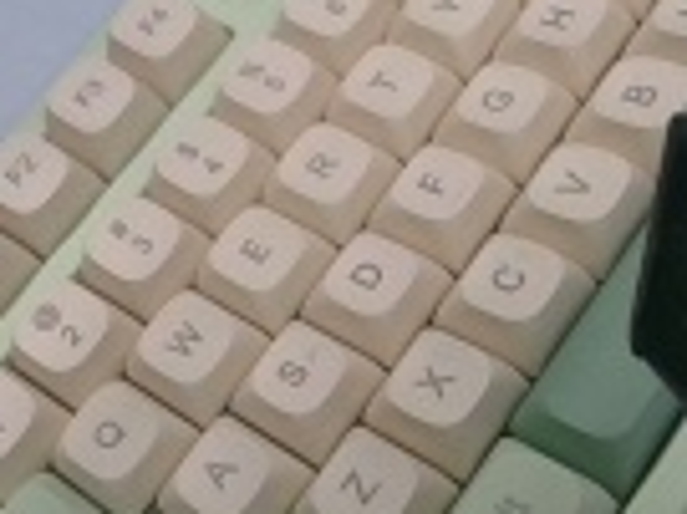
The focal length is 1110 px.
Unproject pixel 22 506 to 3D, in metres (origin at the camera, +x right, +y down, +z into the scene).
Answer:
(-0.049, 0.038, 0.162)

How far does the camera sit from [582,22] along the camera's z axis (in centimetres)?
18.9

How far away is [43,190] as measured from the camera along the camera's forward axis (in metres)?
0.190

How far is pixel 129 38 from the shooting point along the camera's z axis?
20.3 cm

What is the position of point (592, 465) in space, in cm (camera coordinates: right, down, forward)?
(3.2, 2.8, 15.4)

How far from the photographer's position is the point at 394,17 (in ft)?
0.662

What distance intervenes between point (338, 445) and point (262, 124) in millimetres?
59

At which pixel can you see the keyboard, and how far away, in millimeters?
[323,277], 179 millimeters

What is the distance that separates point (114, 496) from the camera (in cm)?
16.3

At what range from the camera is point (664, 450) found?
15.9 centimetres

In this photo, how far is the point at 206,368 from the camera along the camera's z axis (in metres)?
0.170

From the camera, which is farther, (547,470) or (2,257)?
(2,257)

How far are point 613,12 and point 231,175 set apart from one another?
0.224 ft

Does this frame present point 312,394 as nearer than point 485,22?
Yes

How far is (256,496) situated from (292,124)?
0.219ft

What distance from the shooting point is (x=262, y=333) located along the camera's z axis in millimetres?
177

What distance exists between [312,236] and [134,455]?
0.046 meters
